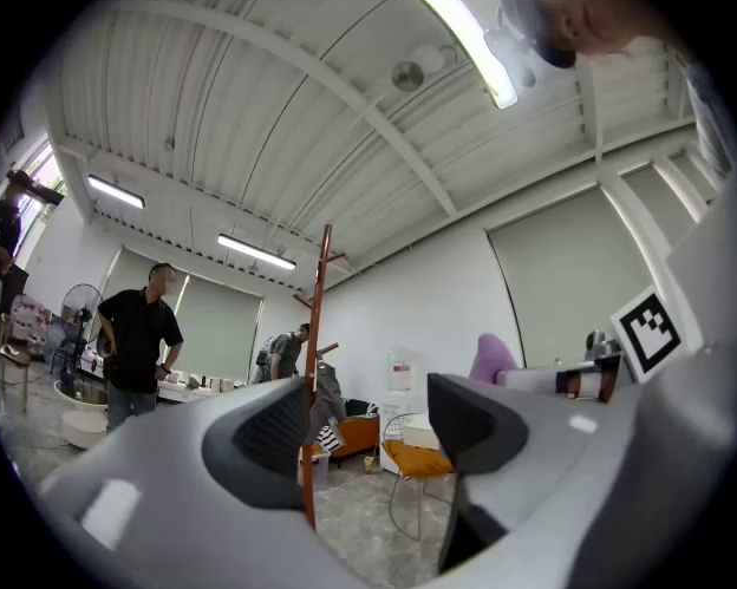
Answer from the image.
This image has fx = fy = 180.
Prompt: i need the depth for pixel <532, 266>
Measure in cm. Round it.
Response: approximately 132 centimeters

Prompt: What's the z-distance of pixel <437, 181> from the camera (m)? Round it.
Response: approximately 1.47 meters

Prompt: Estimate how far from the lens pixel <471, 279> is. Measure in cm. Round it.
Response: approximately 170 centimeters

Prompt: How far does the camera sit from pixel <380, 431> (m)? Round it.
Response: approximately 1.58 meters

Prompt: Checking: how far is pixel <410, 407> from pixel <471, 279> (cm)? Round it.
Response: approximately 145 centimeters

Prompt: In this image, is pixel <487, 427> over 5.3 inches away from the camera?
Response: nope

